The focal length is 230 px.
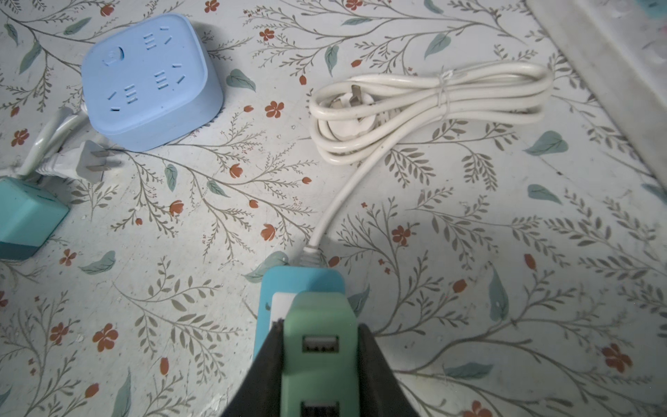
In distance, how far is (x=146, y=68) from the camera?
18.5cm

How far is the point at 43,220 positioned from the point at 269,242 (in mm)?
170

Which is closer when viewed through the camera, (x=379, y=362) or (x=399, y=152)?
(x=379, y=362)

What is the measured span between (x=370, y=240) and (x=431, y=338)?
0.068 meters

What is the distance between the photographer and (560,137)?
0.586ft

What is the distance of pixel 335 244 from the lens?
16.9cm

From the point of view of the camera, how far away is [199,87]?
0.178 m

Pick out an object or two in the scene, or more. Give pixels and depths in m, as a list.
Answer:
- green USB charger (320, 321): 0.079 m
- blue power strip (274, 286): 0.133 m

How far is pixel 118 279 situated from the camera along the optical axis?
17.3 cm

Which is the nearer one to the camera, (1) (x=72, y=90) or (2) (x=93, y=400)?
(2) (x=93, y=400)

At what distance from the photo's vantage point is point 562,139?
0.178 meters

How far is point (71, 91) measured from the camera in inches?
8.86

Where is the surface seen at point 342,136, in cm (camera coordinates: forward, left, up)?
(16.7, -1.5, 4.5)

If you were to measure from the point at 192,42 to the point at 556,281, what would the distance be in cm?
31.1

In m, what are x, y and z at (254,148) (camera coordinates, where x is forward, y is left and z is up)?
(0.194, 0.056, 0.042)

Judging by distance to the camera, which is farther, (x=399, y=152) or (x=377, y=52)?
(x=377, y=52)

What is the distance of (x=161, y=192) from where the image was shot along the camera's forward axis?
189mm
